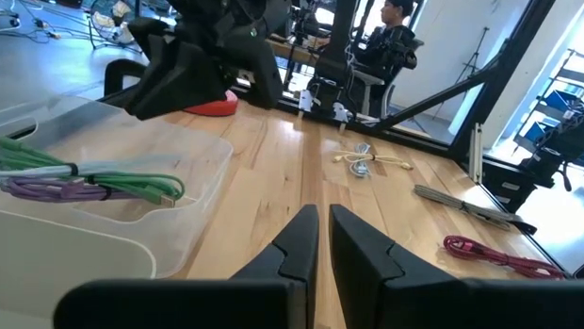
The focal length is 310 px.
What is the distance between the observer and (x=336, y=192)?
0.471 meters

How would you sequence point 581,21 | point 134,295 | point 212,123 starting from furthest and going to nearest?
point 581,21 → point 212,123 → point 134,295

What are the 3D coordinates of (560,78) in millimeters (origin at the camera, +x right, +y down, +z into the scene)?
(3320, -1058, 3678)

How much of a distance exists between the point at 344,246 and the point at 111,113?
337mm

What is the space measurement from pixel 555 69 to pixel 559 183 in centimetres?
417.6

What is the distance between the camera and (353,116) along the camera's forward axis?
77.1 cm

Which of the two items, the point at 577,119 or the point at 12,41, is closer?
the point at 577,119

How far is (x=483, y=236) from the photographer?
475 mm

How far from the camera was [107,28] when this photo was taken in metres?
3.612

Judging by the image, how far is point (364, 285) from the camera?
6.9 centimetres

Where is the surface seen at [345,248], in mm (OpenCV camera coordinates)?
(14, 23, 82)

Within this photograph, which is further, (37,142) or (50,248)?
(37,142)

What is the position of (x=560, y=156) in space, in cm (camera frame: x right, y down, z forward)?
(69.1, -1.9, 76.4)

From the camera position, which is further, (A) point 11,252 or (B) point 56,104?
(B) point 56,104

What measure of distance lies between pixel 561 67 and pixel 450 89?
442.6 cm

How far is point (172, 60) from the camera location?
0.272 metres

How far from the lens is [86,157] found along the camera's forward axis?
0.357m

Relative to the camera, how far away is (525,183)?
2.603ft

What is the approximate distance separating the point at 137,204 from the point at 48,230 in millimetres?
146

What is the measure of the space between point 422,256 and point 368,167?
23.7 cm

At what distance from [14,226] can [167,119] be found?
37.6cm

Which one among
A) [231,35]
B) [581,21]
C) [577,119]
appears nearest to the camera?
[231,35]

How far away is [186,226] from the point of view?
0.247 m
